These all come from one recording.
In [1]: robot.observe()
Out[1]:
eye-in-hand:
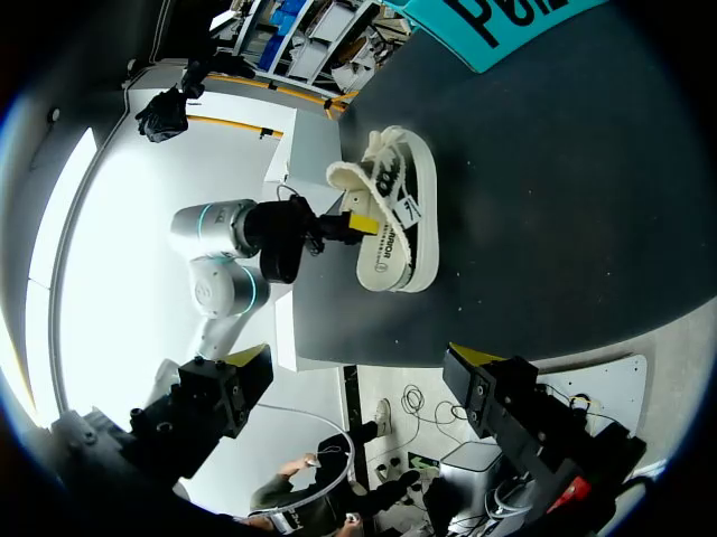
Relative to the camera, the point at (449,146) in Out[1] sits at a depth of twenty-eight centimetres.
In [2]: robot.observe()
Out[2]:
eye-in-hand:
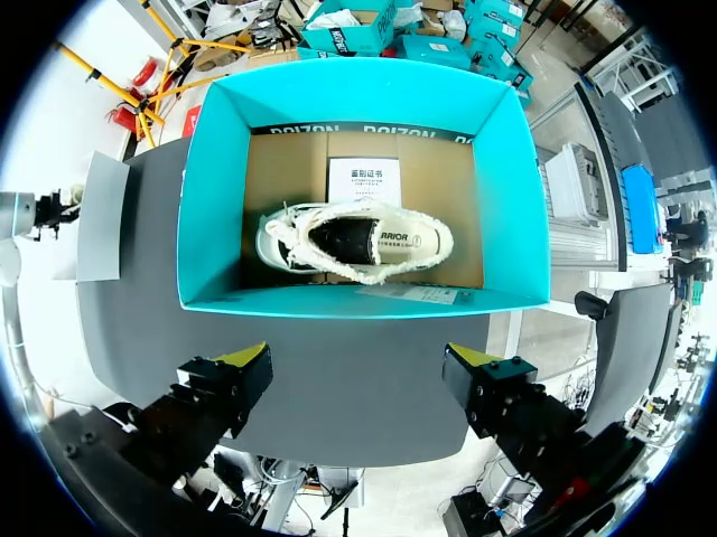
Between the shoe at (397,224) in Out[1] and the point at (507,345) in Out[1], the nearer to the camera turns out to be the point at (507,345) in Out[1].
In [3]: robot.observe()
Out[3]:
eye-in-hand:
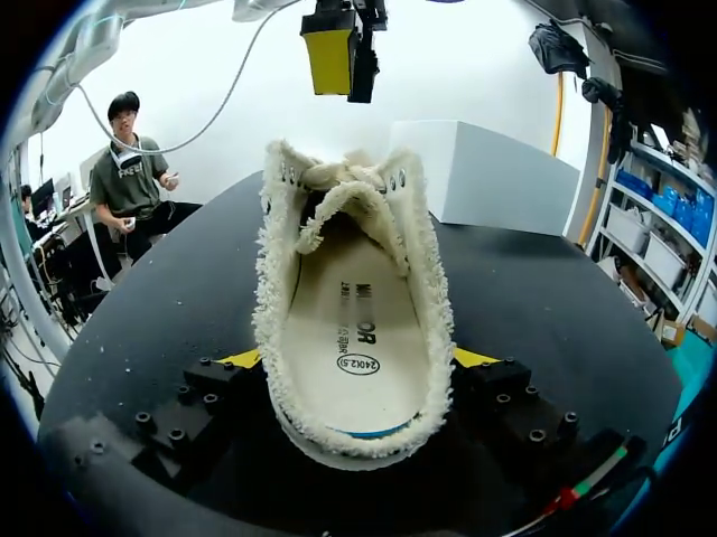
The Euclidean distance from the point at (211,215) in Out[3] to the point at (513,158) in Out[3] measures forty-four centimetres.
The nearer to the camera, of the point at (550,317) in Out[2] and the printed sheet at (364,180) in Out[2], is the printed sheet at (364,180) in Out[2].
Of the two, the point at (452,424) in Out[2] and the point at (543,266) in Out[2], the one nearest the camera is the point at (543,266) in Out[2].
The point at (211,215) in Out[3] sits twenty-nine centimetres from the camera.
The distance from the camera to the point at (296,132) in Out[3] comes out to one hundred twenty-four centimetres.
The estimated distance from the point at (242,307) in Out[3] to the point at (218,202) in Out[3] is twenty-nine centimetres.
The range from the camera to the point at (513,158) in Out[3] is twenty-five centimetres.
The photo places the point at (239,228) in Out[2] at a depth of thirty-three centimetres.
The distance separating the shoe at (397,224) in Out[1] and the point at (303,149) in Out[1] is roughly thirty-eight centimetres.
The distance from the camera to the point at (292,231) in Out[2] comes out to twenty-seven centimetres.
